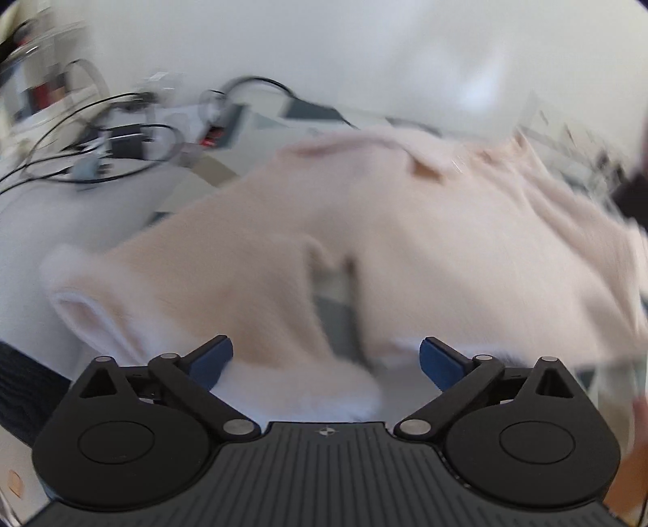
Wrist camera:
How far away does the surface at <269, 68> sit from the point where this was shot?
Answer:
I'd say 0.452 meters.
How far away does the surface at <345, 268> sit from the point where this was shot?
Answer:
I'd say 0.255 meters.
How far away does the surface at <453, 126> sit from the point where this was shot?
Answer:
I'd say 0.518 meters.
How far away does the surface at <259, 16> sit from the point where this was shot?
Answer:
I'd say 0.374 meters.
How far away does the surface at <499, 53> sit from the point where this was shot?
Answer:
I'd say 0.385 meters.
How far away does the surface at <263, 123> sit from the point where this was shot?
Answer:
I'd say 0.434 meters.
